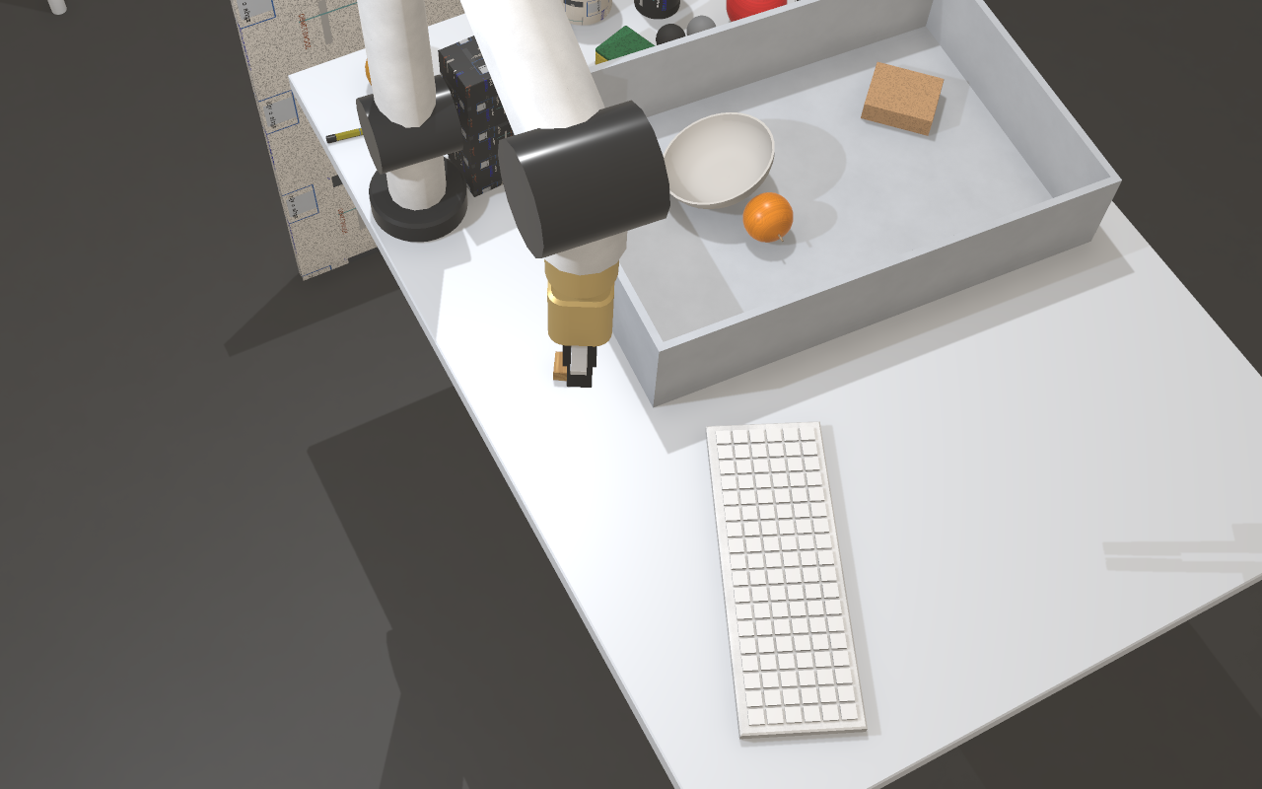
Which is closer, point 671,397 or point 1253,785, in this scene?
point 671,397

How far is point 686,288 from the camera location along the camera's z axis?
181.8cm

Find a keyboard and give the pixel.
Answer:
(783, 582)

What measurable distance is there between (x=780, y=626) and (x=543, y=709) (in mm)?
776

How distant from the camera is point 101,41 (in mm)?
2903

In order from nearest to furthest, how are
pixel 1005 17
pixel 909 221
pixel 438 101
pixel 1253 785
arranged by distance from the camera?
pixel 438 101 < pixel 909 221 < pixel 1253 785 < pixel 1005 17

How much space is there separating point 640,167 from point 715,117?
2.830 ft

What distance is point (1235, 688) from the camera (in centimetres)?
233.5

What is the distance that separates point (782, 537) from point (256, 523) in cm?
107.7

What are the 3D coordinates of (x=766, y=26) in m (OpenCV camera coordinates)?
(0.170, -0.461, 1.903)

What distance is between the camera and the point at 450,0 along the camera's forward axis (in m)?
2.273

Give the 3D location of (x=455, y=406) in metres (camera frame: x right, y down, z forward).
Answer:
(-0.293, 0.020, 2.530)

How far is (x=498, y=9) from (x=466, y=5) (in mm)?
34

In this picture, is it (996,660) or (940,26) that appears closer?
(996,660)

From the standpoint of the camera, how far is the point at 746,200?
1.888m

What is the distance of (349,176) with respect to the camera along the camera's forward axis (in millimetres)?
1886

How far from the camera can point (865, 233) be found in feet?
6.137

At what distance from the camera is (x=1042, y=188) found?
191.8cm
